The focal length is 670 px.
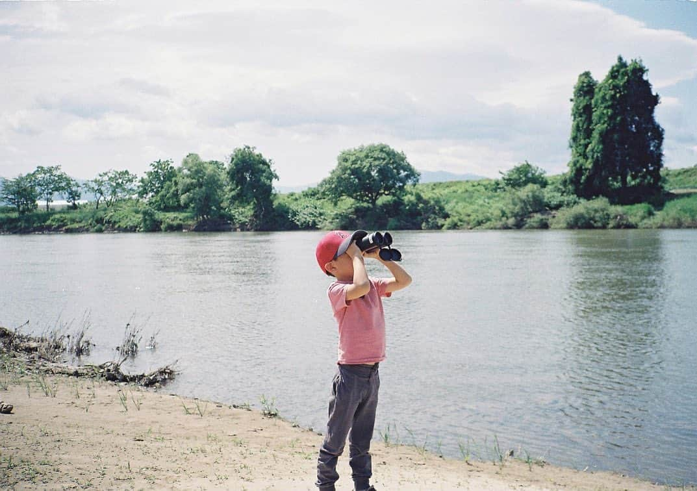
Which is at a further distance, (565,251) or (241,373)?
(565,251)

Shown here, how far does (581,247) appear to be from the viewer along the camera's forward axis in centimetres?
3809

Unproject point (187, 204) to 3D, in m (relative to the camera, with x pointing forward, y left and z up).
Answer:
(79.94, 19.27, 4.93)

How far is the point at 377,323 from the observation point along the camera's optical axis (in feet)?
15.7

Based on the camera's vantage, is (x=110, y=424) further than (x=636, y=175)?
No

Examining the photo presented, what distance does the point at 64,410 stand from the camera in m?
7.46

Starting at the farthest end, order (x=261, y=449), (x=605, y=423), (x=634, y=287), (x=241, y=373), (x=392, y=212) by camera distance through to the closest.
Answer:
(x=392, y=212) > (x=634, y=287) > (x=241, y=373) > (x=605, y=423) > (x=261, y=449)

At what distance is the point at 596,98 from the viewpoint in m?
65.4

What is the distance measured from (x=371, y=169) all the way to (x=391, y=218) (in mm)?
6412

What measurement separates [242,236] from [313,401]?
57.8 m

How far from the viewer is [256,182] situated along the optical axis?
78688mm

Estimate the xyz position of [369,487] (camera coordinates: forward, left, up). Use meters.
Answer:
(4.88, -0.16, -1.77)

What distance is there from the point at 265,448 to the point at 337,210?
6920 cm

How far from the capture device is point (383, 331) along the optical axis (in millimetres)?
4844

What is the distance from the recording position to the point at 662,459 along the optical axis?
7258 mm

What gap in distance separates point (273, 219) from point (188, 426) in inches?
2851

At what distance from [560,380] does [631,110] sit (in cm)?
5983

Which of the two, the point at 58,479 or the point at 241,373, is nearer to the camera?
the point at 58,479

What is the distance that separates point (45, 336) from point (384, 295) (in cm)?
1119

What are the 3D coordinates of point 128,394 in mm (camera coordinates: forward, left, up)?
(8812, 2903, -1965)

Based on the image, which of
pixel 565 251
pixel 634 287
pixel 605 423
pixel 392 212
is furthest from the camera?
pixel 392 212

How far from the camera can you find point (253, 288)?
74.4ft

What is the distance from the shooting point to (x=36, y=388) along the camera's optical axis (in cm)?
857
